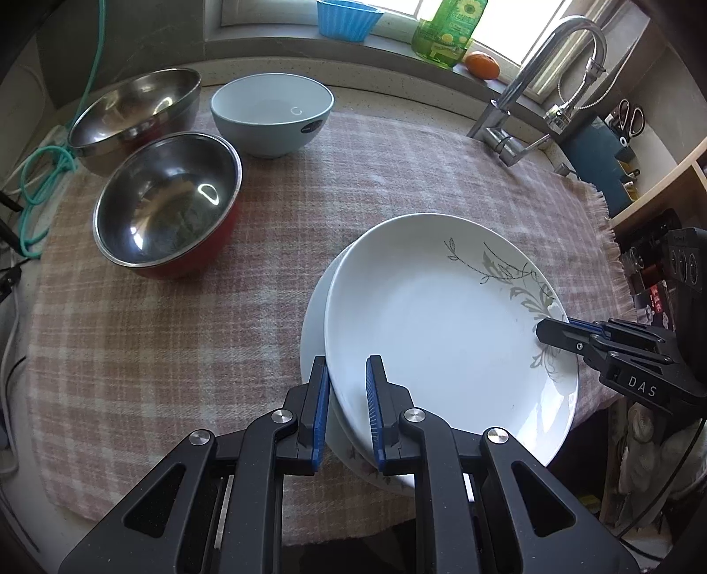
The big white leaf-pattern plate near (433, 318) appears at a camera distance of 16.7 centimetres.
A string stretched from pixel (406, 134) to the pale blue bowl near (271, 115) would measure 17.1 centimetres.
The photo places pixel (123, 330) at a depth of 14.9 centimetres.
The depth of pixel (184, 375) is 15.4 centimetres.
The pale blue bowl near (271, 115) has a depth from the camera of 21.7 centimetres.
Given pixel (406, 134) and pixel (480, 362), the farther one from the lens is pixel (406, 134).
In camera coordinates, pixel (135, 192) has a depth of 14.8 centimetres.
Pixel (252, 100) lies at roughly 20.5 centimetres from the camera.
